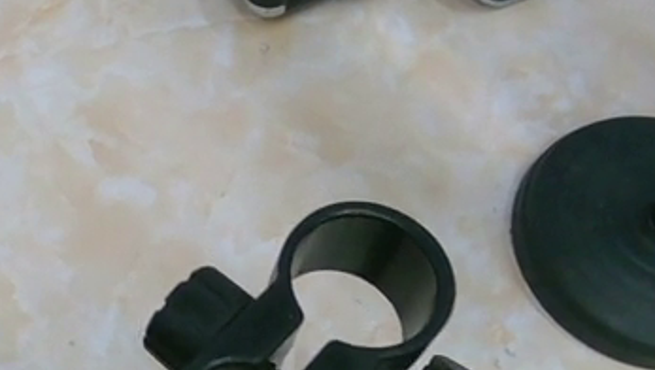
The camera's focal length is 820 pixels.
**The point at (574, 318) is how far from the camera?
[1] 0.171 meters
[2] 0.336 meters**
[2]

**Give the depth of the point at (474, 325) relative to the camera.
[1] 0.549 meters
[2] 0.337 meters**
[2]

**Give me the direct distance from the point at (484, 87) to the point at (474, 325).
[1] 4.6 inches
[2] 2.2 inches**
[1]

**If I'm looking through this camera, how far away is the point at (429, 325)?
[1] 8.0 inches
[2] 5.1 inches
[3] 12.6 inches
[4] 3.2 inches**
[2]

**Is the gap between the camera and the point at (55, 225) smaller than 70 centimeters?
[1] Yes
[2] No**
[1]

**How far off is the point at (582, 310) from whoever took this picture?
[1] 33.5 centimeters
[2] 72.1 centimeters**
[1]

